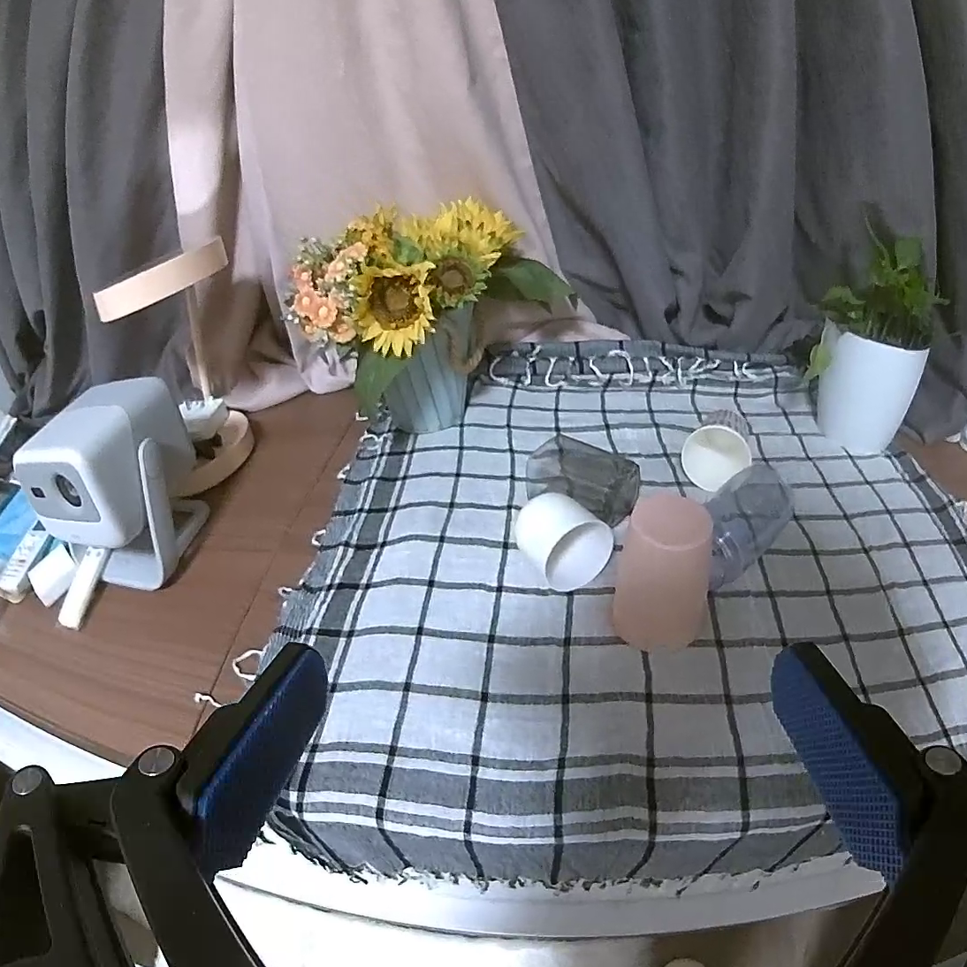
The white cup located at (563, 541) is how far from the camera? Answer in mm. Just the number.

440

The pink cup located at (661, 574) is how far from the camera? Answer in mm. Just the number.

356

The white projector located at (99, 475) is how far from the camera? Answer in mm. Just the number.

358

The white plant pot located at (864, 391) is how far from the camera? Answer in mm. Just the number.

551

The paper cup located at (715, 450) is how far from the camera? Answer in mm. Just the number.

534

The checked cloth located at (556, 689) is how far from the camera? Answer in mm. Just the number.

377

